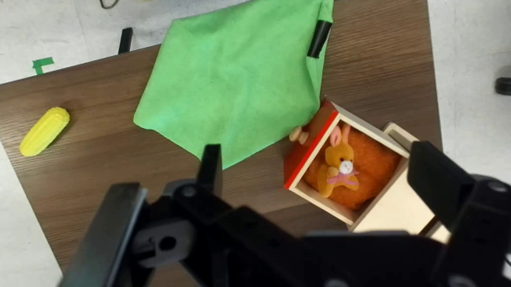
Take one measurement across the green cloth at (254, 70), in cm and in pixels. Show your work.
Actual size ≈ 22.3 cm
Endpoints: (165, 36), (319, 96)
Apparent size = √((319 - 165)² + (96 - 36)²) = 165 px
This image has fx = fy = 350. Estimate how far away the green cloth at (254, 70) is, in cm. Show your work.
Depth = focal length · actual size / apparent size = 350 · 22.3 / 165 = 47.3 cm
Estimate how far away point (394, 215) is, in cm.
43.5
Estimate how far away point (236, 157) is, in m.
0.501
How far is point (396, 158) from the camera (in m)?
0.449
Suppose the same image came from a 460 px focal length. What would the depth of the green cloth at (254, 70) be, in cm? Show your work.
Depth = focal length · actual size / apparent size = 460 · 22.3 / 165 = 62.2 cm
